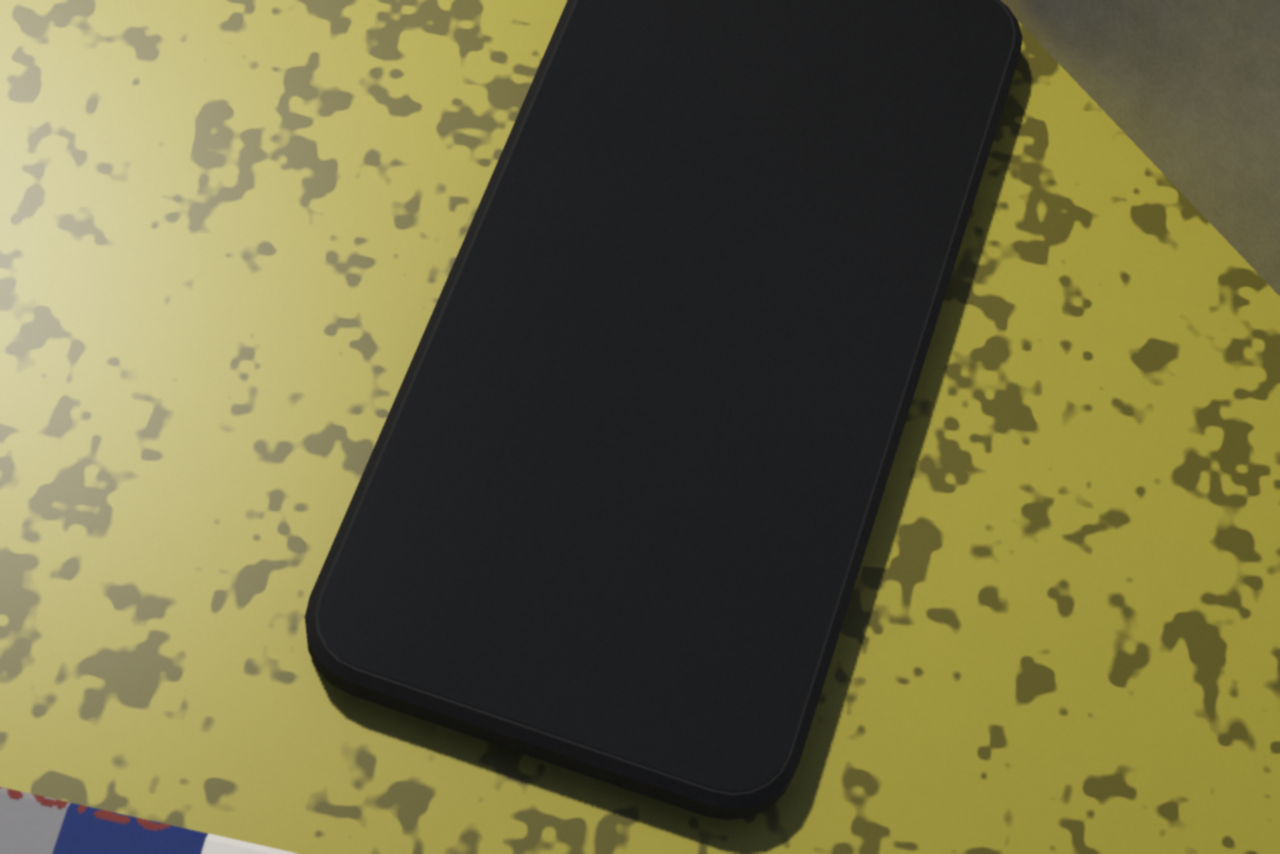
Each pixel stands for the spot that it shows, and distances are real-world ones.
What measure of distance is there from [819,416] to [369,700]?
0.08 m

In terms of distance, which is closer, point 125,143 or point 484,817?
point 484,817

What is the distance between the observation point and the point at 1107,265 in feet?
1.30

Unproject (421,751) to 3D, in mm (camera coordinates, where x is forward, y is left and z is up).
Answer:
(348, 32, -47)

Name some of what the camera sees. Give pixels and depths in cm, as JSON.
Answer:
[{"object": "phone", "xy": [669, 388], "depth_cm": 37.0}]

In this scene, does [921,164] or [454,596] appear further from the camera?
[921,164]

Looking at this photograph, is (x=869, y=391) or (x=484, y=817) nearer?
(x=484, y=817)

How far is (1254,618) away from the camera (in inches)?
14.55

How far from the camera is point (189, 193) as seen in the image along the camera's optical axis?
0.39 metres

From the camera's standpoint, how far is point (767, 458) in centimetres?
36.6

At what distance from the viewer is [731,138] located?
39.3 centimetres

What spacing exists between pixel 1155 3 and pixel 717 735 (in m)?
0.14

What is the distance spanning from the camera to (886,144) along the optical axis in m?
0.40

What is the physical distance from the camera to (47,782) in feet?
1.12

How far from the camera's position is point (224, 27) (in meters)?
0.40

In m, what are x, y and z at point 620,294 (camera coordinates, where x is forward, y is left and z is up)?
(0.377, 0.003, 0.021)

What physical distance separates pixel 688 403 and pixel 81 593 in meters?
0.10

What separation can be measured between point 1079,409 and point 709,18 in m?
0.09
